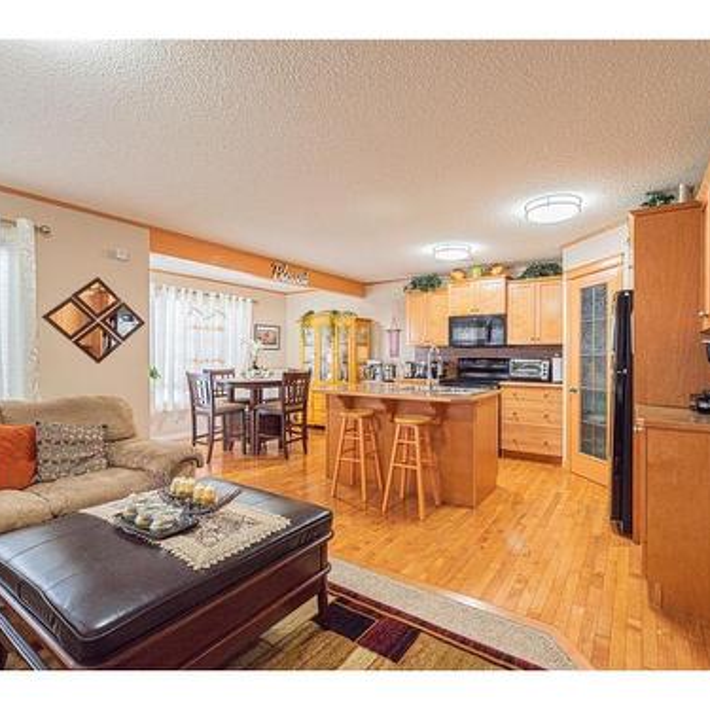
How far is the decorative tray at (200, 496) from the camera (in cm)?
181.9
